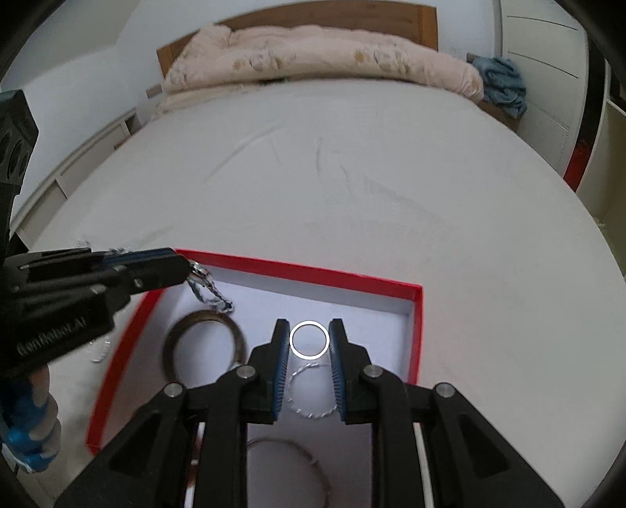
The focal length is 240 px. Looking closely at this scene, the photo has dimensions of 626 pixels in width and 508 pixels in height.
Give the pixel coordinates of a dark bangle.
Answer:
[204, 344]

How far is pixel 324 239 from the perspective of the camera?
225 millimetres

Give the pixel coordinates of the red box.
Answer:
[417, 313]

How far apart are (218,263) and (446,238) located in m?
0.210

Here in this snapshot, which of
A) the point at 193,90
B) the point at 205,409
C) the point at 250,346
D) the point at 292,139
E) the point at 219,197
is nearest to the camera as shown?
the point at 205,409

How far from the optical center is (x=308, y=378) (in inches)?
5.63

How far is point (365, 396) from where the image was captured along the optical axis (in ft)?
0.222

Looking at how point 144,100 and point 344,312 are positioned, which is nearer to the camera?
point 344,312

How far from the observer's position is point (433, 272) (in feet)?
0.612

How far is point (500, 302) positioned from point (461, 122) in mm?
529

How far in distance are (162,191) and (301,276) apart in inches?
13.20

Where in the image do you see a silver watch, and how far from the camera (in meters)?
[202, 273], 0.148 meters

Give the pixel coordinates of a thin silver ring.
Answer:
(309, 322)

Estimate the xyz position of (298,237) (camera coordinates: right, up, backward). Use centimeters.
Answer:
(-1.0, 2.5, -23.1)

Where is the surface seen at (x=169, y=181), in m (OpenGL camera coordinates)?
(-0.256, 0.150, -0.369)

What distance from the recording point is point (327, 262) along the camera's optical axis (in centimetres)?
20.7

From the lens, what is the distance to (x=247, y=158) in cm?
36.3

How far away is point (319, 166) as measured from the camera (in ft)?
1.035

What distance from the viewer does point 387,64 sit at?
698mm

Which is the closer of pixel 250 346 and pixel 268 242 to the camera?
pixel 250 346

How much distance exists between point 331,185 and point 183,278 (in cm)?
20.9
